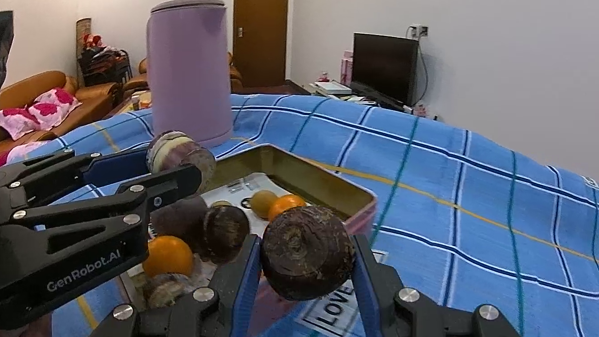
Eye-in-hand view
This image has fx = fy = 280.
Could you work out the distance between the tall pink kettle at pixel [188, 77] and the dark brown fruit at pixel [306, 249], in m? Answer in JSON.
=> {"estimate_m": 0.336}
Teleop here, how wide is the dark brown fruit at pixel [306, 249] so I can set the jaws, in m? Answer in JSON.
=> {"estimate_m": 0.037}
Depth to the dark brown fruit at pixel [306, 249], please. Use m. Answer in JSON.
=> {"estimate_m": 0.104}
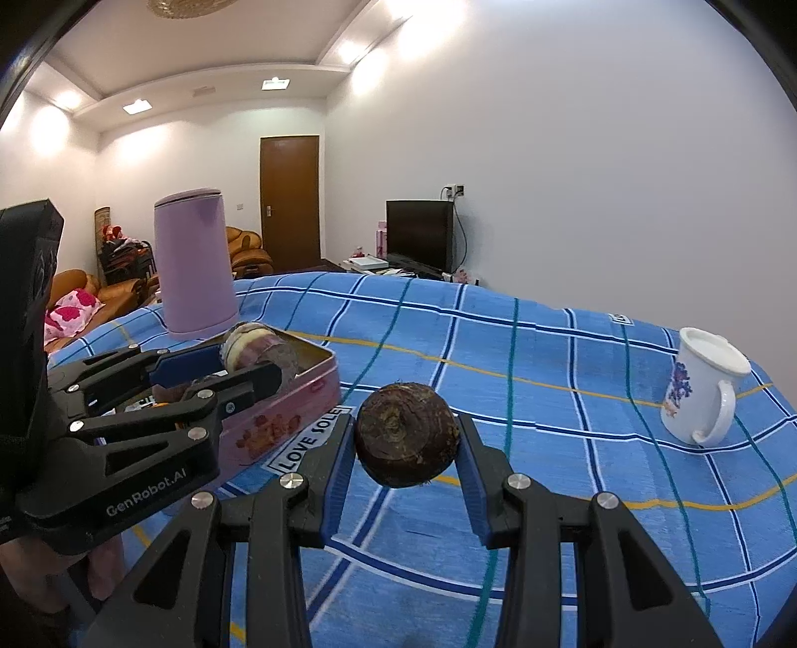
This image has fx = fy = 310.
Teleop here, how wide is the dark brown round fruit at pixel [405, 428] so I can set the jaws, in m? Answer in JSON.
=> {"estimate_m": 0.038}
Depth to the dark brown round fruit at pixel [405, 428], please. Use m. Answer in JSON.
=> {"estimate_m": 0.104}
